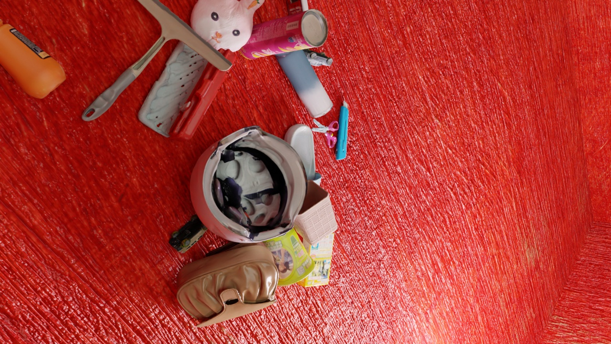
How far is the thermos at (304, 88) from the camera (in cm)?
103.1
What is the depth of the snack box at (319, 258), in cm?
114.0
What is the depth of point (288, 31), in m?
0.852
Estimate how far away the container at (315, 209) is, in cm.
99.7
